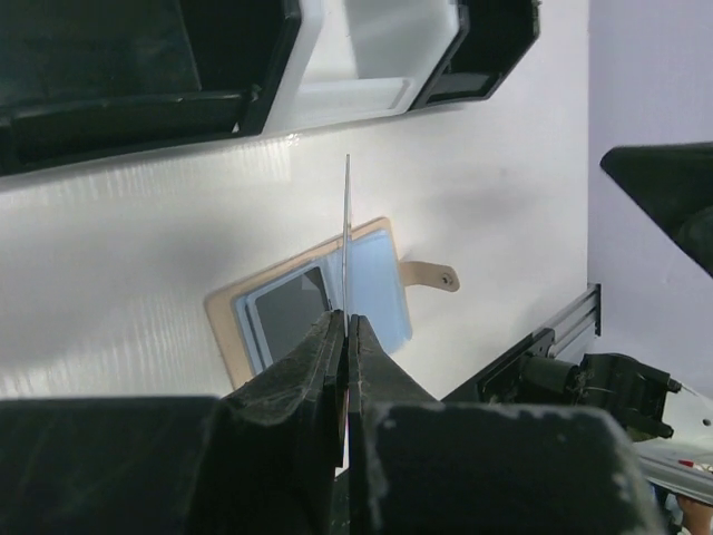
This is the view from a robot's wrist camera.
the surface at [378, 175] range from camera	331 mm.
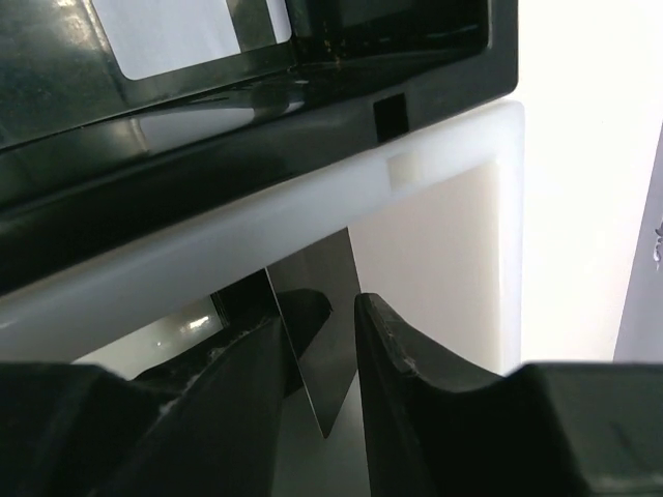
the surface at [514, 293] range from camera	105 mm.
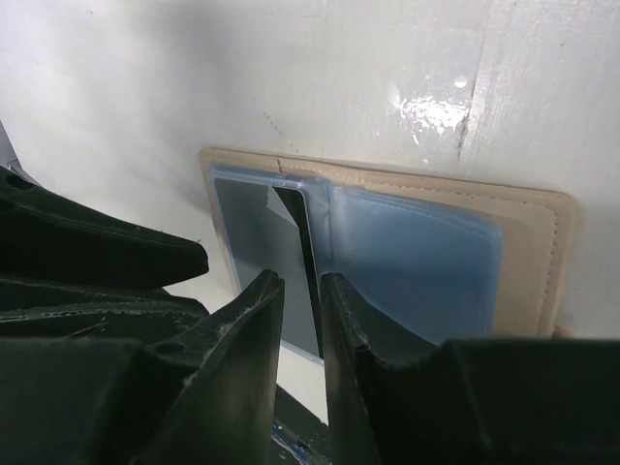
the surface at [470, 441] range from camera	28 mm.
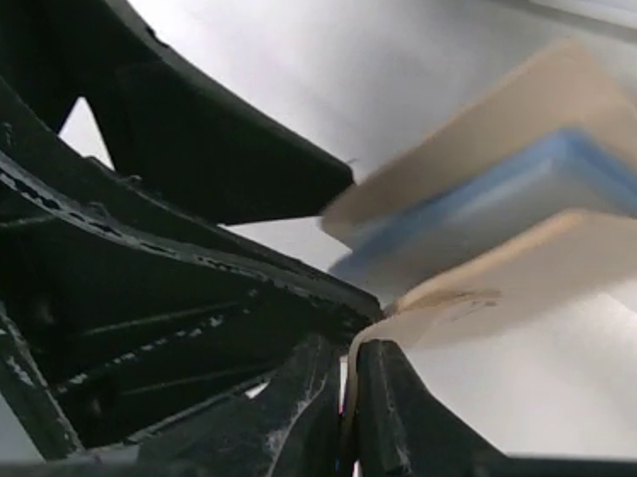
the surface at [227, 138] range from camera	212 mm.
